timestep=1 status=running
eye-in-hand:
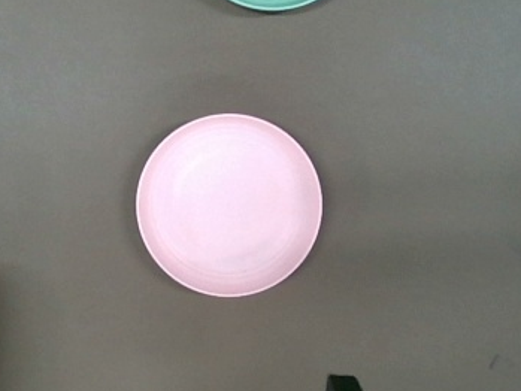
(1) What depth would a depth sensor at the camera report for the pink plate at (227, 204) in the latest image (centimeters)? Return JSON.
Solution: {"estimate_cm": 64.8}
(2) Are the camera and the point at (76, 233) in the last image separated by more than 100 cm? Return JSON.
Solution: {"estimate": false}
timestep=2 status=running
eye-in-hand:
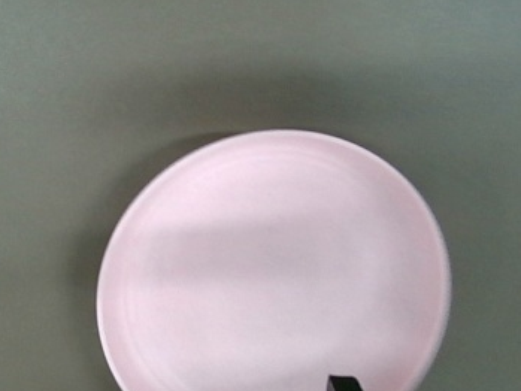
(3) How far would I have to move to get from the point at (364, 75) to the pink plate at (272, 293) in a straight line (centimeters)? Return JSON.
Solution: {"estimate_cm": 14.0}
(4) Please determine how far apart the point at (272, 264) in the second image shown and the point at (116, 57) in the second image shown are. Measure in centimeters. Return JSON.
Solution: {"estimate_cm": 15.1}
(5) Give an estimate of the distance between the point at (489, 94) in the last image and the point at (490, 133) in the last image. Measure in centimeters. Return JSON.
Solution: {"estimate_cm": 2.4}
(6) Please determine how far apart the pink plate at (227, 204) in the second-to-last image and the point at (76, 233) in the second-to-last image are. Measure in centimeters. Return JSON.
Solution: {"estimate_cm": 17.3}
